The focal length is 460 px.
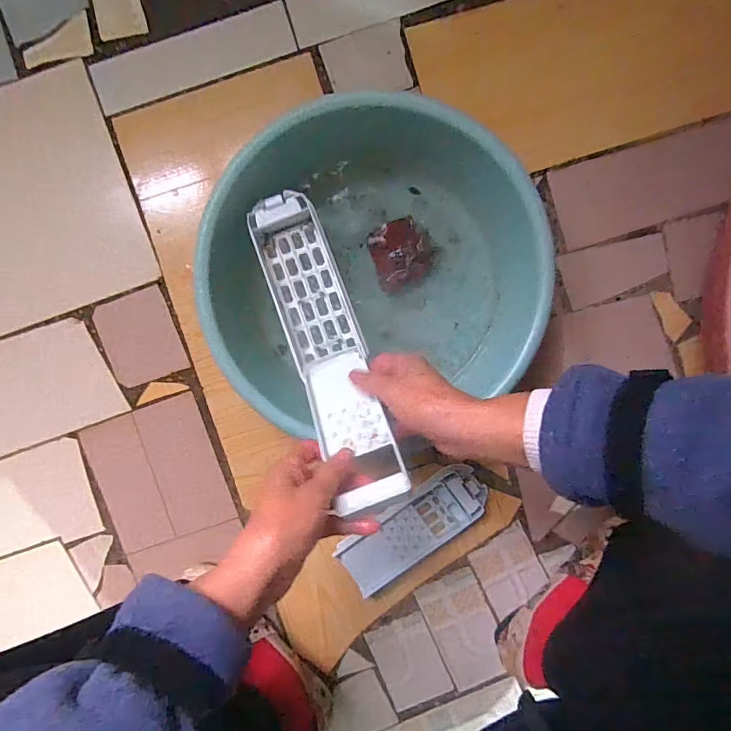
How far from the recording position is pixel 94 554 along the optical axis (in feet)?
1.892

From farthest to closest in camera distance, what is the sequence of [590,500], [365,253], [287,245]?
[365,253] → [287,245] → [590,500]

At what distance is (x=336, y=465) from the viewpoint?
360 mm

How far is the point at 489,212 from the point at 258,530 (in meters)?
0.405

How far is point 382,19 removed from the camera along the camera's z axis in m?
0.529

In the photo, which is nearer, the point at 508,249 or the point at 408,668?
the point at 508,249

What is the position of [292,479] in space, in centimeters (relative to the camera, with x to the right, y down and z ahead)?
(-5.4, 8.3, 34.0)

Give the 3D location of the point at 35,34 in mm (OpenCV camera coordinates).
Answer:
(-380, -381, 536)

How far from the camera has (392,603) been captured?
0.571m

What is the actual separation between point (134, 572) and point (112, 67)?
597mm

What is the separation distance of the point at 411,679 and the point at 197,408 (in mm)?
425

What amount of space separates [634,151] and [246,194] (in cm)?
44.0

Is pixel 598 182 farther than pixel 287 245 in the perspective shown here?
Yes

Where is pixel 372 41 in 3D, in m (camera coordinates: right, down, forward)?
(0.008, -0.372, 0.533)

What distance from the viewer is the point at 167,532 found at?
57.4cm

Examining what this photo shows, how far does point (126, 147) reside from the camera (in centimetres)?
54.4

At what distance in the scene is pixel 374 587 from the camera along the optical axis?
21.87 inches

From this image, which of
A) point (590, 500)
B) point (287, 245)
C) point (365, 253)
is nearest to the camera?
point (590, 500)

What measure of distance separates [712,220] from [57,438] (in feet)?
2.629

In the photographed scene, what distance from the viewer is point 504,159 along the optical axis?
42.7 cm

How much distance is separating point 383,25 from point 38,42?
39.6 cm

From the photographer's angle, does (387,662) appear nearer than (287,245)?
No

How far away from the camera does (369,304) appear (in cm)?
53.3
